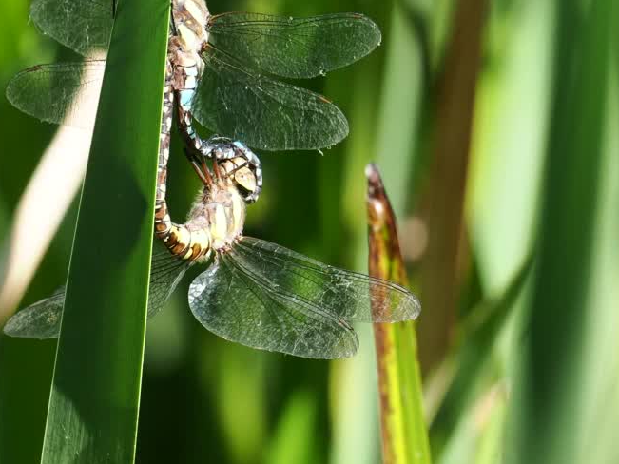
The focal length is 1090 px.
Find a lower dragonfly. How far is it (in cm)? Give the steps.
Pixel: (245, 275)
Edge pixels: (15, 315), (416, 315)
Apparent size = 416 - 15 = 401 px
True size ~ 8.3 cm
Depth = focal length * true size / apparent size = 1090 * 8.3 / 401 = 22.6 cm
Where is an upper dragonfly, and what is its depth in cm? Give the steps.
Pixel: (223, 62)
Edge pixels: (15, 76), (365, 54)
Apparent size = sqrt((365 - 15)**2 + (76 - 54)**2) = 351 px
True size ~ 7.2 cm
Depth = focal length * true size / apparent size = 1090 * 7.2 / 351 = 22.4 cm
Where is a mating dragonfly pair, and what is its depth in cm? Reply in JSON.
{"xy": [223, 164], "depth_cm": 23.0}
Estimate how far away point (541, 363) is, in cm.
18.1
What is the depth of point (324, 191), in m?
0.235
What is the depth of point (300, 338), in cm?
21.3
